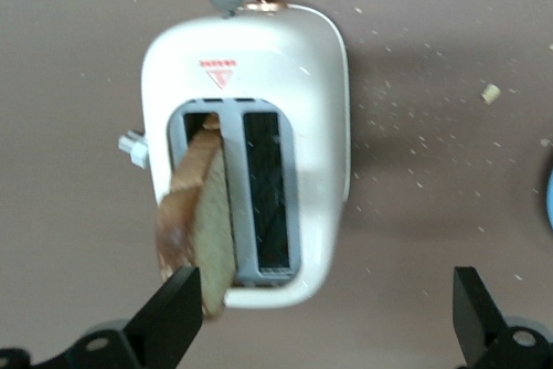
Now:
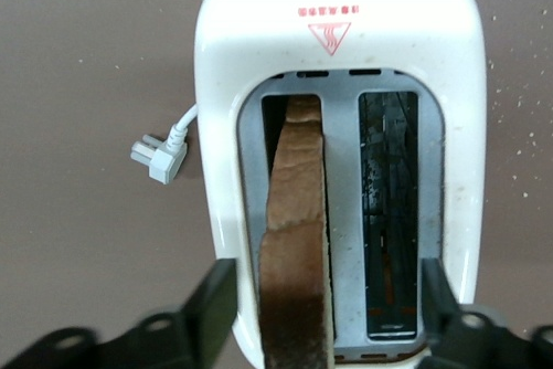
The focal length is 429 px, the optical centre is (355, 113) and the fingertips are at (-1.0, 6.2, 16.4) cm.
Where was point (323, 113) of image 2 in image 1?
[221, 124]
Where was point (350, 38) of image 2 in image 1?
[232, 79]
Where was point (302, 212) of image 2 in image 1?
[189, 182]
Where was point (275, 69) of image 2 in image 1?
[189, 97]
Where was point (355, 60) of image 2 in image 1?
[237, 92]
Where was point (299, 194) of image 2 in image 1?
[190, 172]
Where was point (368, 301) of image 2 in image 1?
[257, 246]
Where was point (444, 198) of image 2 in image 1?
[297, 180]
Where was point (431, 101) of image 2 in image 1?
[284, 118]
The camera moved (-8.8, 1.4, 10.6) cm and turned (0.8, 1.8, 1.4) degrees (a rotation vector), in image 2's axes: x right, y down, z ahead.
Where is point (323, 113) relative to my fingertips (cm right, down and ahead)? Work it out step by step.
Same point in image 1: (221, 124)
Lens distortion: small
Corrected for the turn = (221, 124) rotated by (-0.8, -1.8, -1.4) degrees = (206, 134)
Shift in x = 206 - 323 = -117 px
Pixels from centre = 206 - 355 = -149 px
Depth = (focal length * move right - pixels from centre * move ahead) / shift = (429 * (-8.8) - (-149) * 10.6) / (-117) = (-3775.2 - (-1579.4)) / (-117) = -2195.8 / (-117) = 18.8 cm
Right of the camera = (x - centre x) * depth / focal length = (323 - 355) * 18.8 / 429 = -1.4 cm
Down from the camera = (y - centre y) * depth / focal length = (113 - 113) * 18.8 / 429 = 0.0 cm
Offset = (right, down, depth) - fingertips = (-1.4, 0.0, 18.8) - (-1.0, 6.2, 16.4) = (-0.4, -6.2, 2.4) cm
Is that point where the fingertips would close? no
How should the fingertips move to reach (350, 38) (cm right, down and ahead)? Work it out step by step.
Same point in image 1: (232, 79)
Lens distortion: small
Corrected for the turn = (232, 79) rotated by (-0.8, -1.8, -1.4) degrees = (217, 88)
Shift in x = 217 - 350 = -133 px
Pixels from centre = 217 - 355 = -138 px
Depth = (focal length * move right - pixels from centre * move ahead) / shift = (429 * (-8.8) - (-138) * 10.6) / (-133) = (-3775.2 - (-1462.8)) / (-133) = -2312.4 / (-133) = 17.4 cm
Right of the camera = (x - centre x) * depth / focal length = (350 - 355) * 17.4 / 429 = -0.2 cm
Down from the camera = (y - centre y) * depth / focal length = (38 - 113) * 17.4 / 429 = -3.0 cm
Offset = (right, down, depth) - fingertips = (-0.2, -3.0, 17.4) - (-1.0, 6.2, 16.4) = (0.8, -9.2, 1.0) cm
Is that point where the fingertips would close? no
